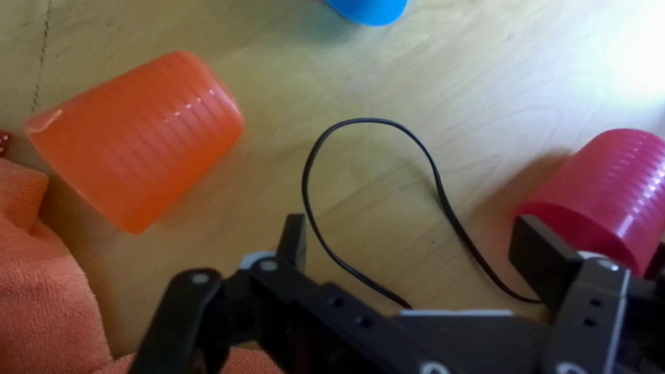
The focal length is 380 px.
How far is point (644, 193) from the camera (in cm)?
21.0
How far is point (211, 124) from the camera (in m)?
0.199
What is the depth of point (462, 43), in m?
0.276
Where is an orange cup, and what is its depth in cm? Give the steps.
Location: (137, 143)
Edges: (72, 188), (208, 68)
Apparent size = √((208 - 72)² + (188 - 68)²) = 181 px
Actual size ≈ 8.6 cm
Distance from the camera = focal length × actual size / apparent size = 380 × 8.6 / 181 = 18.1 cm
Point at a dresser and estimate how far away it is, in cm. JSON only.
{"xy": [367, 176], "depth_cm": 26.2}
